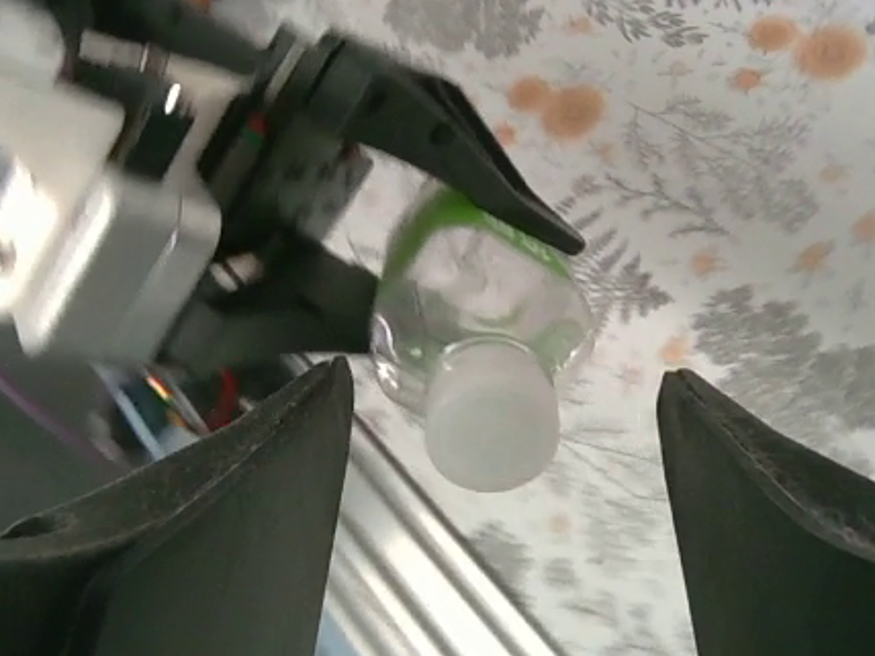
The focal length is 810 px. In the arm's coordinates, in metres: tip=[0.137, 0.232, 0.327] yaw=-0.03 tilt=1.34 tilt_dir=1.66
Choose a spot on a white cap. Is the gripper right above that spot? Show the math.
White cap: at (493, 403)
Spot straight below the gripper: (781, 557)
Offset right in the image ≈ -0.021 m
Offset up in the image ≈ 0.008 m
Image right, in the arm's axes = (cos(yaw), sin(yaw)) = (cos(-0.03), sin(-0.03)) = (1.000, -0.030)
Image up, in the arm's axes = (-sin(yaw), cos(yaw)) = (0.030, 1.000)
Move = offset right * image right + offset up * image up = -0.021 * (1.000, -0.030) + 0.008 * (0.030, 1.000) = (-0.021, 0.009) m
Goal = tip + move = (0.137, 0.232) + (-0.021, 0.009) = (0.116, 0.241) m
Length of the move = sqrt((-0.021)^2 + 0.009^2) = 0.023 m
Lined up (within 0.02 m)? 0.023 >= 0.02, so no
